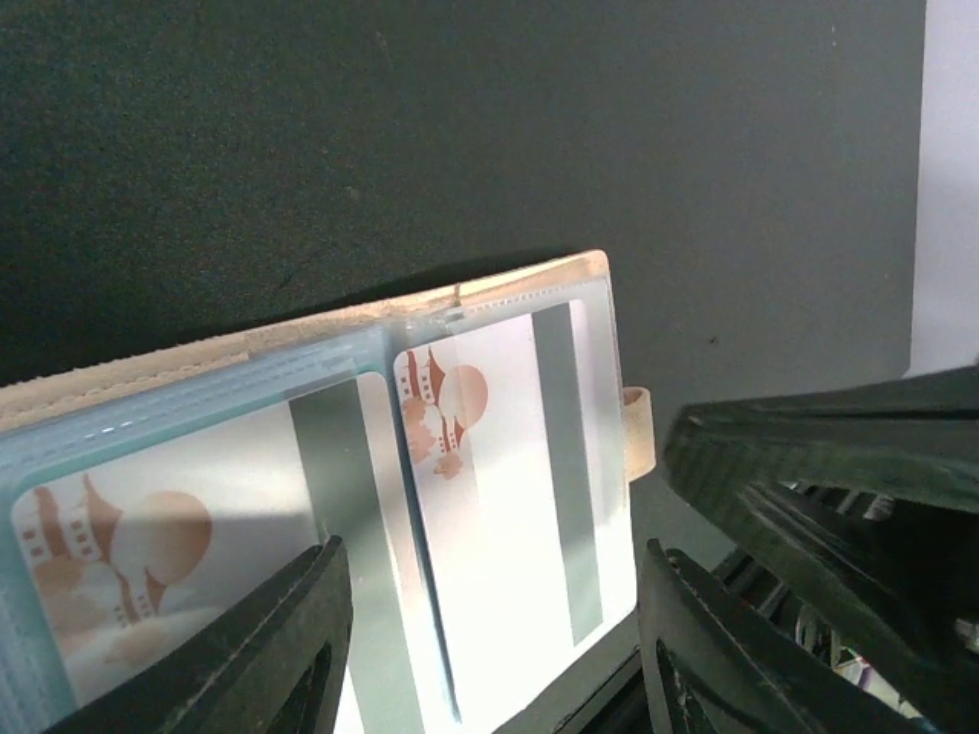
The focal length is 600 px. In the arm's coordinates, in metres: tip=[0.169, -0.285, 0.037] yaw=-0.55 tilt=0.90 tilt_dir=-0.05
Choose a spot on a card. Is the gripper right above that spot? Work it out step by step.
Card: at (491, 396)
Spot straight below the gripper: (408, 546)
Offset right in the image ~ 0.022 m
Offset up in the image ~ 0.026 m
Image right, in the arm's axes = (cos(yaw), sin(yaw)) = (cos(-0.55), sin(-0.55)) = (0.853, -0.523)
Image up, in the arm's axes = (-sin(yaw), cos(yaw)) = (0.523, 0.853)
Move = offset right * image right + offset up * image up = 0.022 * (0.853, -0.523) + 0.026 * (0.523, 0.853) = (0.032, 0.011) m
Target = tip + move = (0.169, -0.285) + (0.032, 0.011) = (0.201, -0.274) m
Distance to move = sqrt(0.032**2 + 0.011**2) = 0.034 m
Lined up (within 0.02 m)? 0.034 >= 0.02, so no
